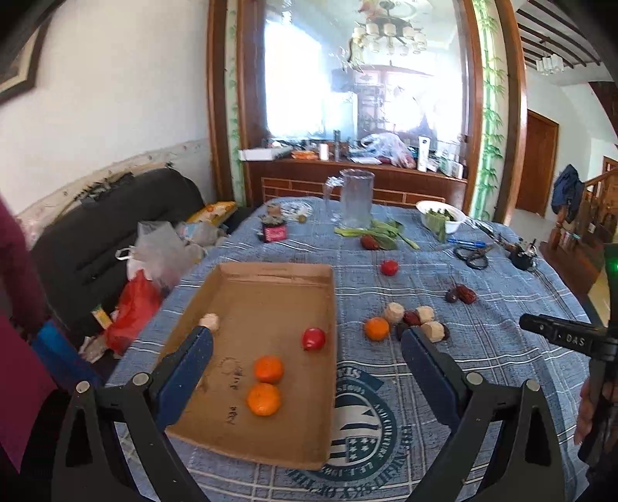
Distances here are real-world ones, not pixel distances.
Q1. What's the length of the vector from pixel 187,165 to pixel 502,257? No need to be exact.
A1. ~171 cm

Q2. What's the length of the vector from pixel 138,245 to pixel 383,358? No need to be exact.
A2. ~77 cm

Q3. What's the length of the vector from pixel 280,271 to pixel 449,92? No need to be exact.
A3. ~122 cm

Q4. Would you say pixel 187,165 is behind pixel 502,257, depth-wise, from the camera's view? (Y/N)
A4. Y

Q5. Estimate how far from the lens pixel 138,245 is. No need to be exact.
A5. ~63 cm

